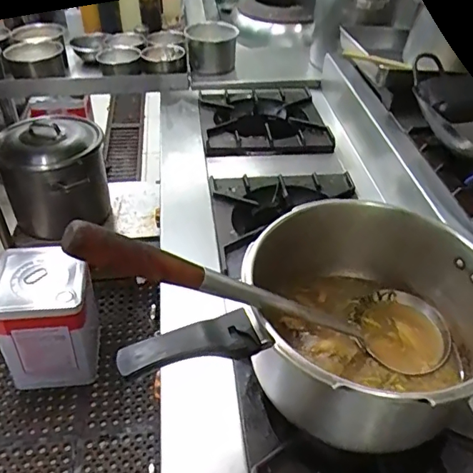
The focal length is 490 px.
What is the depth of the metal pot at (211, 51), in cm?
141.0
